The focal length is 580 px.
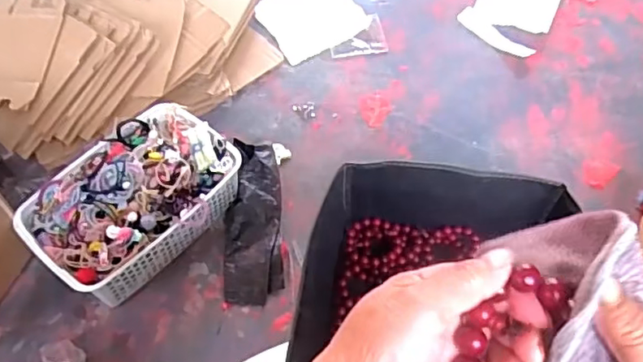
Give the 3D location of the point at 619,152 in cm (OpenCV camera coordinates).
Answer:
(51.5, -5.0, 100.6)

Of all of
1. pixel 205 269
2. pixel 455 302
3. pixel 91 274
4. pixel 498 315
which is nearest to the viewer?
pixel 455 302

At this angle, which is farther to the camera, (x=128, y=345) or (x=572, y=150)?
(x=572, y=150)

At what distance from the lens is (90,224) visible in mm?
783

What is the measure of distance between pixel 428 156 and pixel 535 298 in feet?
2.38

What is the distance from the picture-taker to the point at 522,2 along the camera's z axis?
121.4cm

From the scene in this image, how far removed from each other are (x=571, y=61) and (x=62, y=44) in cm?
92.7

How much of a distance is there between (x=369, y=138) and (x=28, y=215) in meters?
0.55

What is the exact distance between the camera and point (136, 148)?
83.5 centimetres

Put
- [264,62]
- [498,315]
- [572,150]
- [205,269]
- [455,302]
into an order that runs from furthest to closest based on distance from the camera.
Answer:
[264,62]
[572,150]
[205,269]
[498,315]
[455,302]

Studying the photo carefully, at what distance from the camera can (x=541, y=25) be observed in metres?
1.16

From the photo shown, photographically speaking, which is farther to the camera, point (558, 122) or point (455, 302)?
point (558, 122)

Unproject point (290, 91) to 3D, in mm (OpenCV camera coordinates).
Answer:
(-58, -167, 1086)

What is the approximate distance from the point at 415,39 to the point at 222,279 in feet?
2.05

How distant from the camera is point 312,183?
37.80 inches

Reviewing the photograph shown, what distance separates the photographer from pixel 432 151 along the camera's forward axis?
3.278 feet

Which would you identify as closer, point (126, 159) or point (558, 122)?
point (126, 159)

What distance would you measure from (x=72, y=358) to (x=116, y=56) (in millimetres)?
487

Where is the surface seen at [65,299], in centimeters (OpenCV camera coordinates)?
(-37.3, 17.3, 84.8)

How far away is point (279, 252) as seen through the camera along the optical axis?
0.88m

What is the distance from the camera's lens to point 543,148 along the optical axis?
99.4 cm

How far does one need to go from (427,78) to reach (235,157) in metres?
0.43

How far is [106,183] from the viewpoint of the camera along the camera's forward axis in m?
0.80
